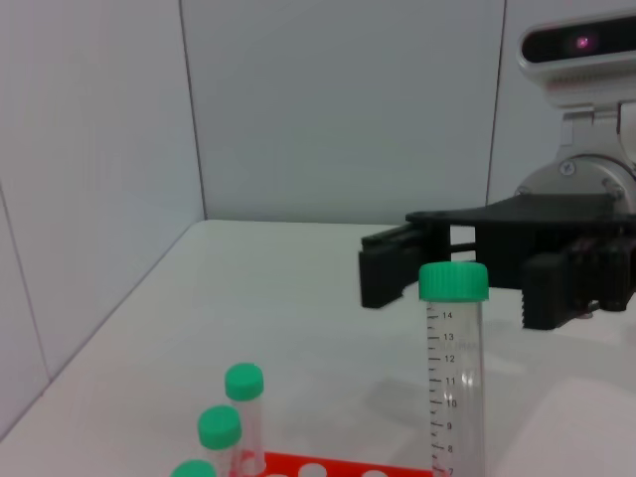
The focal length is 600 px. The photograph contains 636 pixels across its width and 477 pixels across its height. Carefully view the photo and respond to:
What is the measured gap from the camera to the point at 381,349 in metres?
0.551

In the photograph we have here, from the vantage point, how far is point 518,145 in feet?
2.457

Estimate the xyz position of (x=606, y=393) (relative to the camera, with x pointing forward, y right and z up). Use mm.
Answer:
(493, 238, -123)

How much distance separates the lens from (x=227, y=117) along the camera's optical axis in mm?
785

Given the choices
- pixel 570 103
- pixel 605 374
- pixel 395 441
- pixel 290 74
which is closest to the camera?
pixel 570 103

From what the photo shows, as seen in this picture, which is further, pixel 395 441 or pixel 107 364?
pixel 107 364

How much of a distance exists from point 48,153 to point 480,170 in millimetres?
508

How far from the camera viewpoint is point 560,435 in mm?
450

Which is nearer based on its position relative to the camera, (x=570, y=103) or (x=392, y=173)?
(x=570, y=103)

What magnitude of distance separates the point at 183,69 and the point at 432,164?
0.334m

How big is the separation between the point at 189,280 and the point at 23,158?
25.1cm

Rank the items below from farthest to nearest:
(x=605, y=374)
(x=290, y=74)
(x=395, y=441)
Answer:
1. (x=290, y=74)
2. (x=605, y=374)
3. (x=395, y=441)

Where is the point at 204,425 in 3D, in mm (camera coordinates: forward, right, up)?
(295, -52, -90)

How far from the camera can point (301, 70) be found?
74.7 centimetres

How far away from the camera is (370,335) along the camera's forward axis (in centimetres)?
57.2

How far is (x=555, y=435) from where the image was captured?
450 millimetres

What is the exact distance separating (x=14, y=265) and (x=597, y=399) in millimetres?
465

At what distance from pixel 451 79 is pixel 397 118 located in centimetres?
7.8

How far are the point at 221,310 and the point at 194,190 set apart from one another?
9.66 inches

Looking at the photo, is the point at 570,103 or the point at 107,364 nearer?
the point at 570,103

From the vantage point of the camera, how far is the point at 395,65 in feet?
2.393

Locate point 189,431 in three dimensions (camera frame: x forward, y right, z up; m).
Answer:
(0.459, -0.092, -0.144)

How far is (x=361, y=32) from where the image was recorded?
0.719 m
